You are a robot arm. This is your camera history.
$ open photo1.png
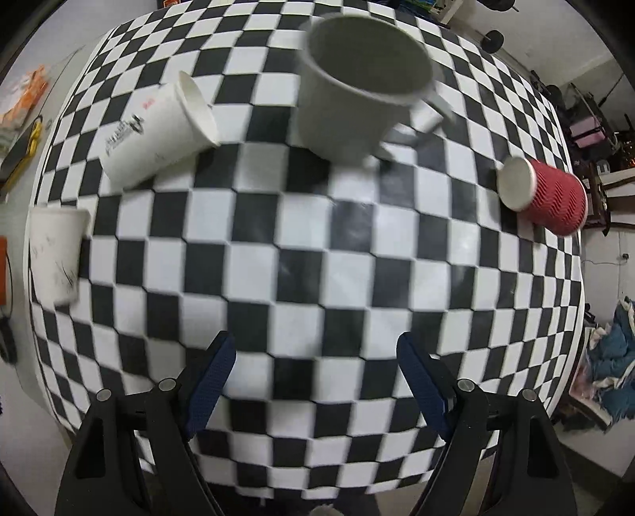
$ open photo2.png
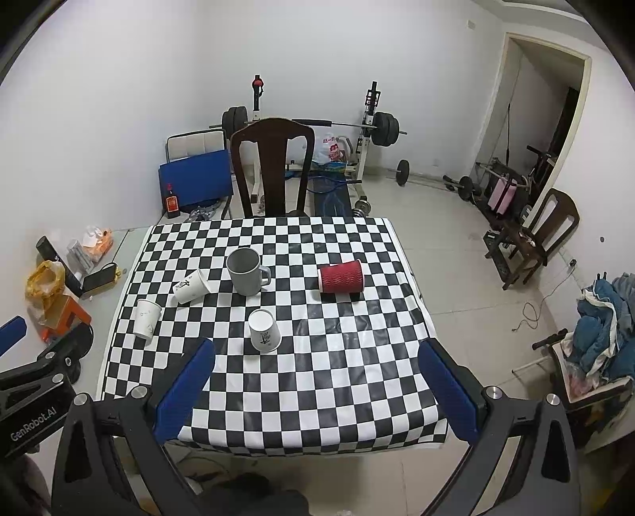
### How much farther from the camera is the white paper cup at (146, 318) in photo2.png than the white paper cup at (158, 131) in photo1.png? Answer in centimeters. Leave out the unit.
37.2

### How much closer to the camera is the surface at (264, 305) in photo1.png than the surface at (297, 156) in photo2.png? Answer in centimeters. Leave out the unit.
197.9

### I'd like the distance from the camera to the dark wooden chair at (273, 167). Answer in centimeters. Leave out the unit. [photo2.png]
115.1

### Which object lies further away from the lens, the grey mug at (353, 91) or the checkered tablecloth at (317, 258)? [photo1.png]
checkered tablecloth

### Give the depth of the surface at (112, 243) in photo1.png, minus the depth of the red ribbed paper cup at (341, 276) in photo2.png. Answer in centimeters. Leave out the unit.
-43.4

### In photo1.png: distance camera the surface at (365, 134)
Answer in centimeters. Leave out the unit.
12.5

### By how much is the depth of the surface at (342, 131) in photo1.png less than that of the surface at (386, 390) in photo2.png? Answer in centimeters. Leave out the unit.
34.8

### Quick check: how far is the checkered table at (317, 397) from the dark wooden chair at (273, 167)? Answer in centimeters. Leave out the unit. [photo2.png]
106.5

